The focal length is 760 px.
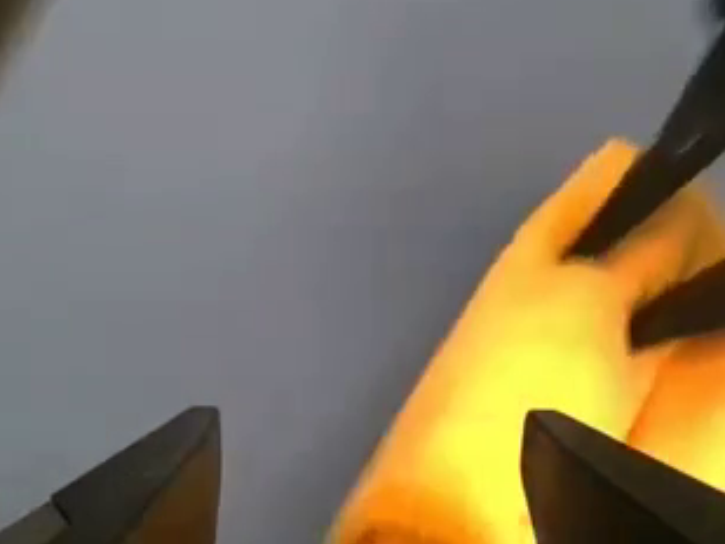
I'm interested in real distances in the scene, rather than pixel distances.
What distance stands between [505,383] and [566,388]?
0.018 metres

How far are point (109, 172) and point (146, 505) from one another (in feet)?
0.460

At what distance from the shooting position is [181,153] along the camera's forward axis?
0.682 feet

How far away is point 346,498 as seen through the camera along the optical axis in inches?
7.17

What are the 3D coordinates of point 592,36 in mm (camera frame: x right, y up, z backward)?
(91, 94, -319)

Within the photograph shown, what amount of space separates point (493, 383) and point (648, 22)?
0.224m

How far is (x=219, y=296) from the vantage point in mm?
190

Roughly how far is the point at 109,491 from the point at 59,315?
0.104 m

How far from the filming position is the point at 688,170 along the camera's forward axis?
200 millimetres

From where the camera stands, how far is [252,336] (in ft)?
0.621

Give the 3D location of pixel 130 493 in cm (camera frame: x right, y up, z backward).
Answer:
(-2.3, -2.2, -7.3)

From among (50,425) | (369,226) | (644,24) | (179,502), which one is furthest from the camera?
(644,24)

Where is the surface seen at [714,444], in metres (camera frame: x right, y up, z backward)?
(0.094, -0.047, -0.211)

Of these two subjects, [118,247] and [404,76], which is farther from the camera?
[404,76]

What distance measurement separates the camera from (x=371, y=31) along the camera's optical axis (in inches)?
10.65

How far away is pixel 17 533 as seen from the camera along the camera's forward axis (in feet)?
0.212

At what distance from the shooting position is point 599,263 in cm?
21.3

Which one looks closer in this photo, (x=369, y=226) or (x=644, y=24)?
(x=369, y=226)

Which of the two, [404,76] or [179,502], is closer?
[179,502]

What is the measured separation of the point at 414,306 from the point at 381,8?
0.394ft

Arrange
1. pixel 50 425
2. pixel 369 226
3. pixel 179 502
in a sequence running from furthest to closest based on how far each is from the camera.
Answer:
pixel 369 226 > pixel 50 425 > pixel 179 502

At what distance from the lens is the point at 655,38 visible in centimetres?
33.5
